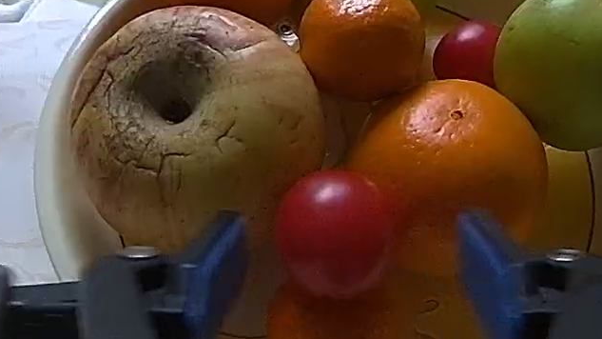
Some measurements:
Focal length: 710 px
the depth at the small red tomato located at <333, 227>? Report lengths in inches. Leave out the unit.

6.4

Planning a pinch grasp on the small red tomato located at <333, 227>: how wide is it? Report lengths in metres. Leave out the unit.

0.028

